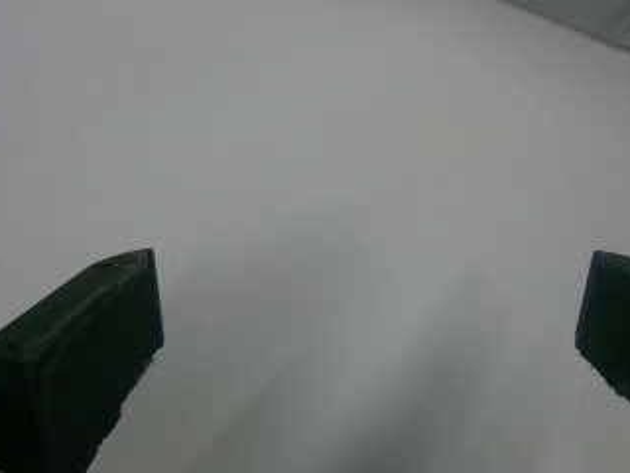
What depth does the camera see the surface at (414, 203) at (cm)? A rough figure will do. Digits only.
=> 18
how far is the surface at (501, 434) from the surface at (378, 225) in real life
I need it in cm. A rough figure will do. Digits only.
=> 9
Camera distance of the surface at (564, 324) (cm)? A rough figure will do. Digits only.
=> 15
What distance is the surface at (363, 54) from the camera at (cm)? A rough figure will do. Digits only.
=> 25
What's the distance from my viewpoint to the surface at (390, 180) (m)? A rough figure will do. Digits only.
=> 0.19
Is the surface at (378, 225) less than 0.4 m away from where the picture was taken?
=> Yes
